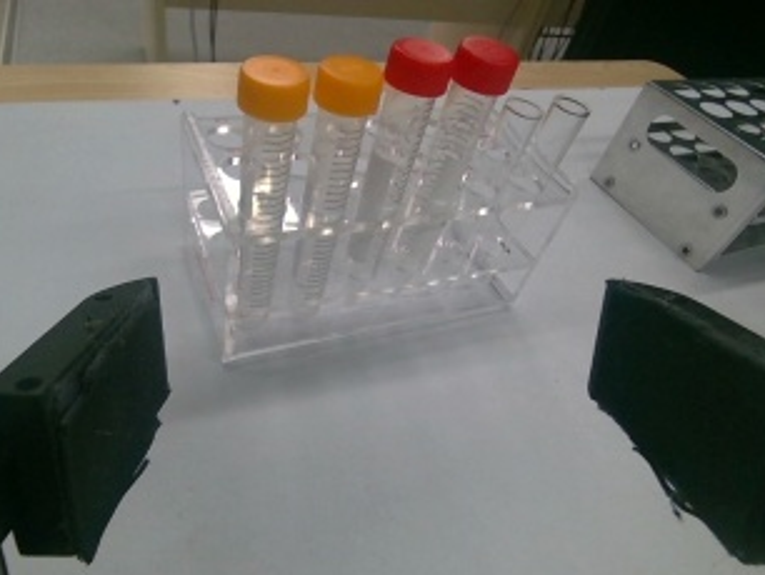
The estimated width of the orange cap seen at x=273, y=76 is 0.8 inches.
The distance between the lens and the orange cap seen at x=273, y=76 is 6.1 inches.
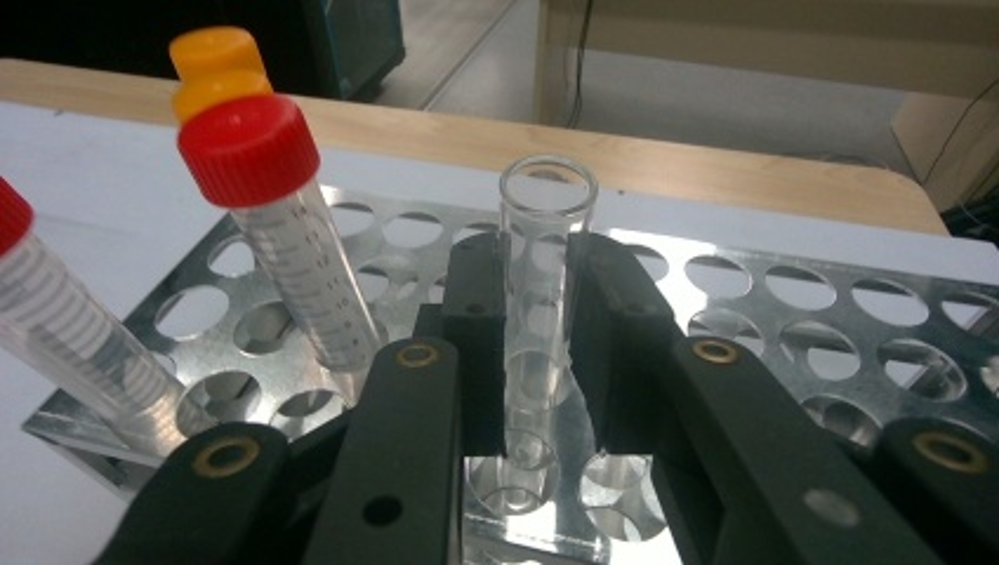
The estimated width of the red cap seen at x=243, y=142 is 0.8 inches.
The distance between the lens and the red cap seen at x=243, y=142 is 3.2 inches.
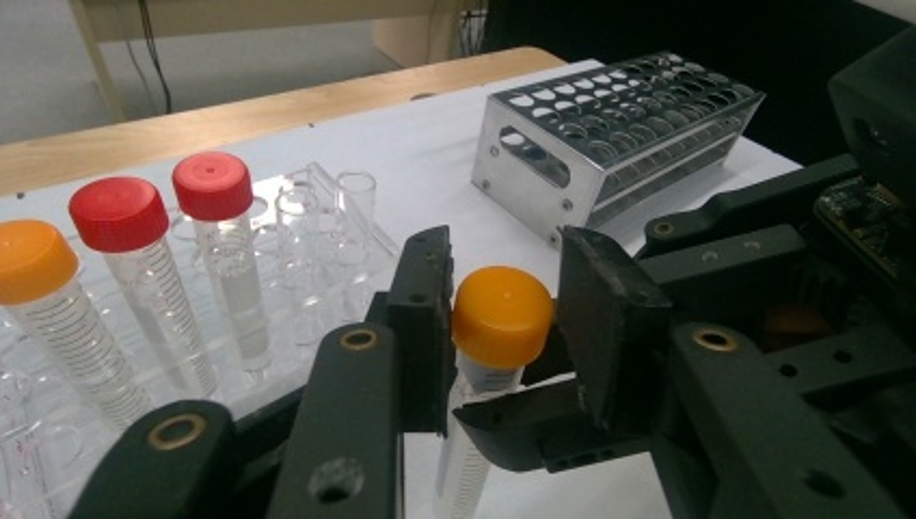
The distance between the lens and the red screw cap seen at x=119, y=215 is 4.8 inches.
